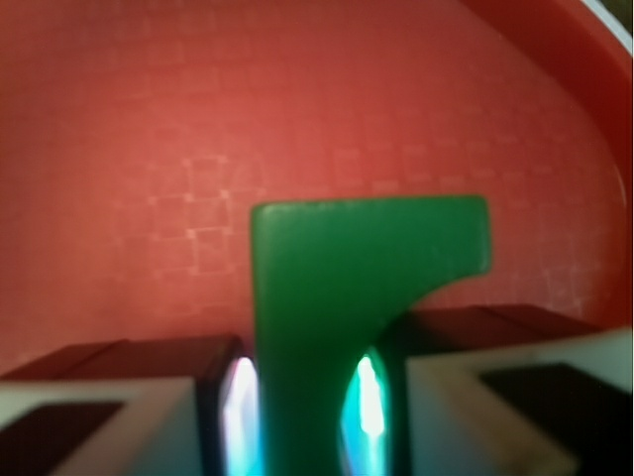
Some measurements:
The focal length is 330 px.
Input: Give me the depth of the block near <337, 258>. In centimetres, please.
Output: 6.6 cm
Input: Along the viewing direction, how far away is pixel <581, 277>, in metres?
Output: 0.081 m
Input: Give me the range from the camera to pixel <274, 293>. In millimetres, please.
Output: 65 mm
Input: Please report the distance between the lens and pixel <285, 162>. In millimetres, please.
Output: 82 mm
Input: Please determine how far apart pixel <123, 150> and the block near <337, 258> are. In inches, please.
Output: 2.4 in
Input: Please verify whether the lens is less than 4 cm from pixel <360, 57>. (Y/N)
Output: N
